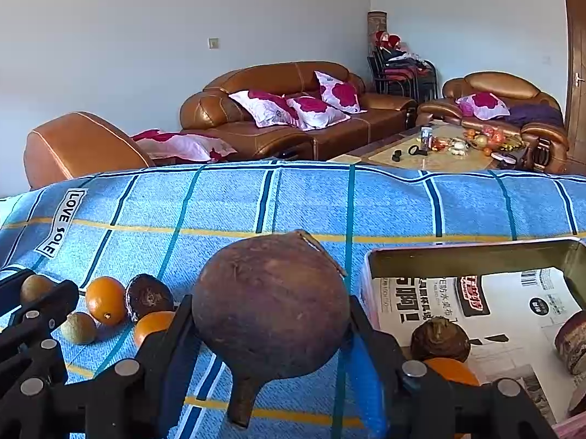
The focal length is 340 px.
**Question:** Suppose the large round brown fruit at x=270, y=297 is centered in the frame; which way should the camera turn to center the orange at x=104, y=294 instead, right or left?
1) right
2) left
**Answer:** 2)

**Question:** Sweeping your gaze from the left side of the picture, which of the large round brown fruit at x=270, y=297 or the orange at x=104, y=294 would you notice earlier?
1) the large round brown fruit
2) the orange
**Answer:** 2)

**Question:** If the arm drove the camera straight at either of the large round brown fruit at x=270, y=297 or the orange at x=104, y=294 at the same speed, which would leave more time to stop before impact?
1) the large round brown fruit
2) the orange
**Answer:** 2)

